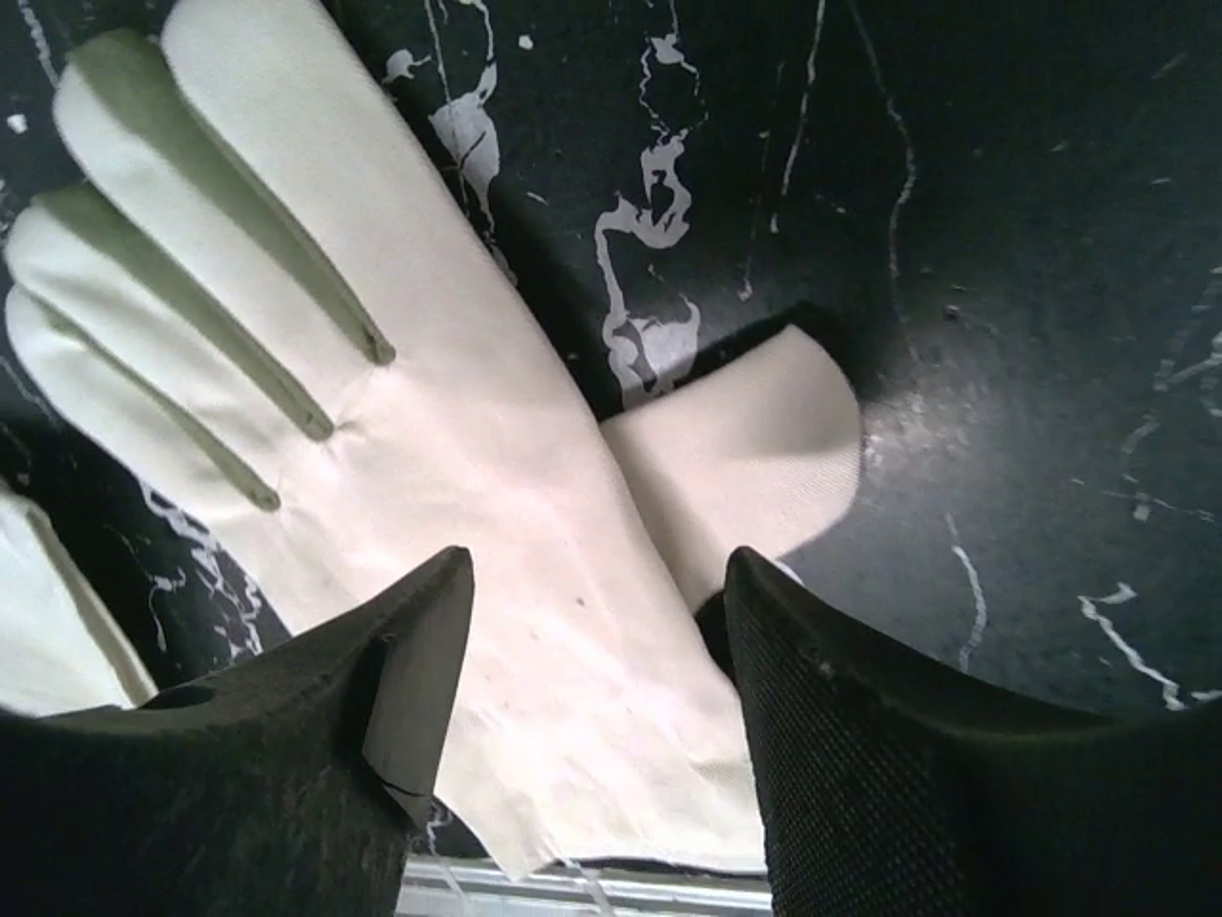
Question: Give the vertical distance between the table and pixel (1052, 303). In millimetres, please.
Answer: 0 millimetres

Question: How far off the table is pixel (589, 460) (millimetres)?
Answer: 16 millimetres

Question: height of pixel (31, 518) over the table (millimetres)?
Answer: 28 millimetres

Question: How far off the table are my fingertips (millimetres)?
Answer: 45 millimetres

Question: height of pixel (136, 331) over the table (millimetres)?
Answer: 17 millimetres

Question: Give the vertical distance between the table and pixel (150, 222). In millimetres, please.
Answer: 15 millimetres

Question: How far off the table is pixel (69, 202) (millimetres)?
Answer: 18 millimetres

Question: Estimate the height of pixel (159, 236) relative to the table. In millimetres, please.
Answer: 15 millimetres

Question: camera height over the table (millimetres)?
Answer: 159 millimetres

